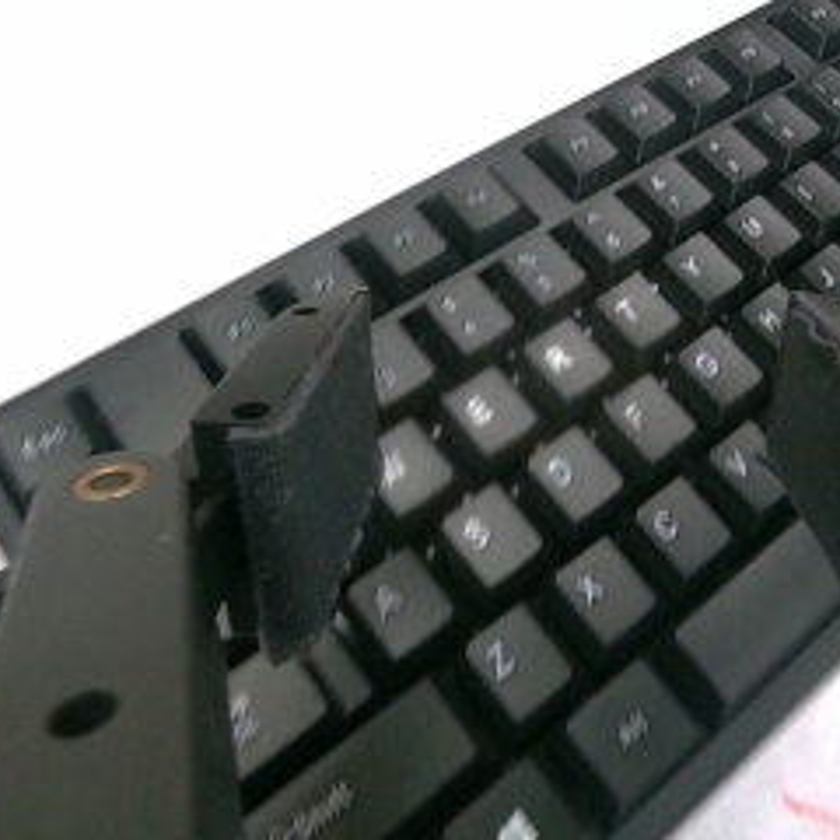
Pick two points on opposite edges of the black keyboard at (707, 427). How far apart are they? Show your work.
Physical span ≈ 12.8 cm
Edges: (547, 120), (831, 663)
Span in the image = √((831 − 547)² + (663 − 120)²) = 613 px
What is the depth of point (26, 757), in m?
0.049
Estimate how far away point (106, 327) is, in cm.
16.0
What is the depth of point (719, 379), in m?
0.148
